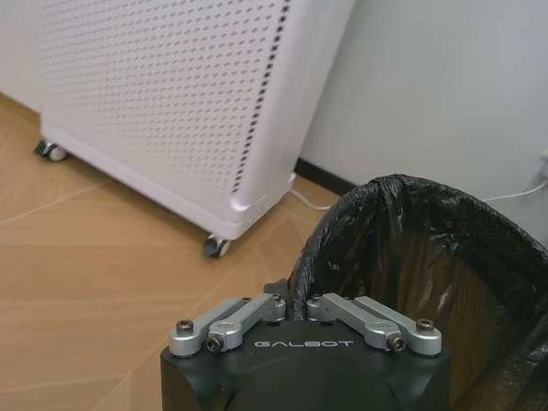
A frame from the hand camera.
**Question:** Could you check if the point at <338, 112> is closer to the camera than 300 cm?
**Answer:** yes

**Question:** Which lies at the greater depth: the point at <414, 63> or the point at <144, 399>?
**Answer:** The point at <414, 63> is the farther one.

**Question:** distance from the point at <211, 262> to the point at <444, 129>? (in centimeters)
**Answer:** Estimated: 71.6 cm.

